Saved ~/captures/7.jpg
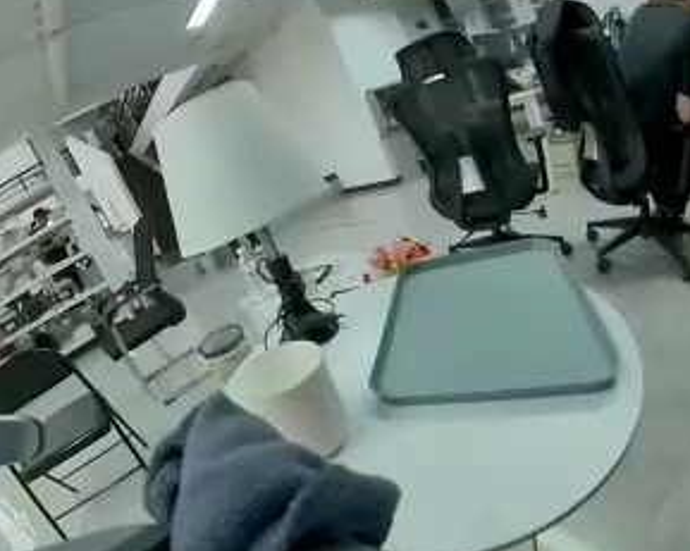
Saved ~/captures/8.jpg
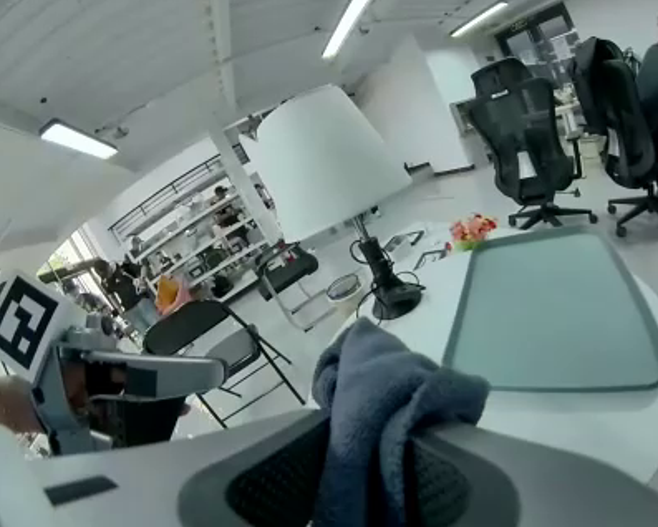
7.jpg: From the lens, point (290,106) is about 5.3 m away.
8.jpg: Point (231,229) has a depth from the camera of 3.7 m.
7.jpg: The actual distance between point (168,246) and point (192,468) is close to 5.1 m.
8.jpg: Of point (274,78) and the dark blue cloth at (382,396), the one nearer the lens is the dark blue cloth at (382,396).
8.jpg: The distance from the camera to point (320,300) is 2.3 m.
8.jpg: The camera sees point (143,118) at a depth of 2.5 m.
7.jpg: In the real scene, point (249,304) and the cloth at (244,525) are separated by 1.5 m, point to point.
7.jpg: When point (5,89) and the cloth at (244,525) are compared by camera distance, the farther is point (5,89).
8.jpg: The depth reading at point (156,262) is 3.5 m.
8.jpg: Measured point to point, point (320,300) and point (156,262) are 2.9 m apart.
